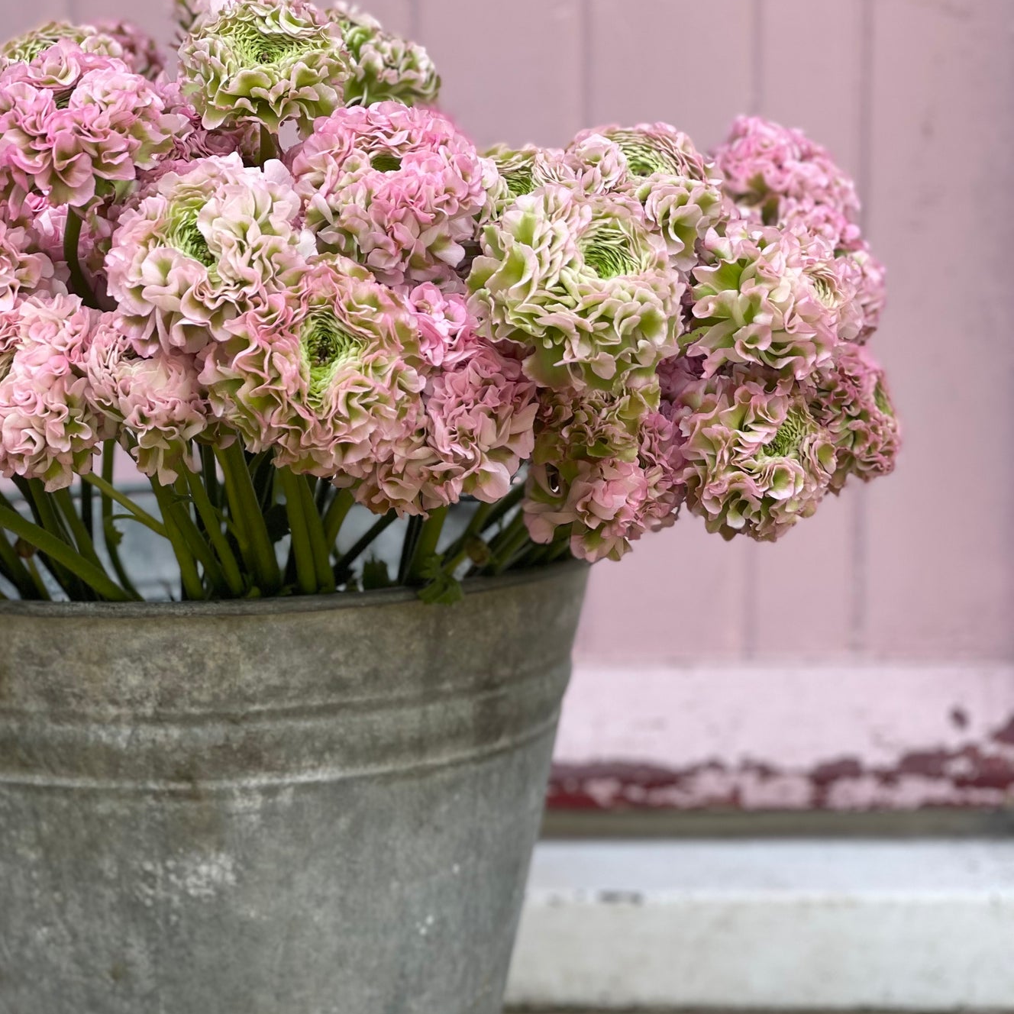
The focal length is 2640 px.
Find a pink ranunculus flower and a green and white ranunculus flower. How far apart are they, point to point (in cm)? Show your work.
Pink ranunculus flower: pixel (320, 372), depth ≈ 88.7 cm
Green and white ranunculus flower: pixel (578, 289), depth ≈ 87.7 cm
Gap across the image ≈ 9.0 cm
Depth gap = 88.7 − 87.7 = 1.0 cm
Distance = √(gap across the image² + depth gap²) = √(9.0² + 1.0²) = 9.1 cm
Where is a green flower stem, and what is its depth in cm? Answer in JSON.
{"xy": [35, 539], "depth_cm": 95.9}
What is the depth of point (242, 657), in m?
0.98
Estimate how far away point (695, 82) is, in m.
1.32
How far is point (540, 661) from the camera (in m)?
1.06
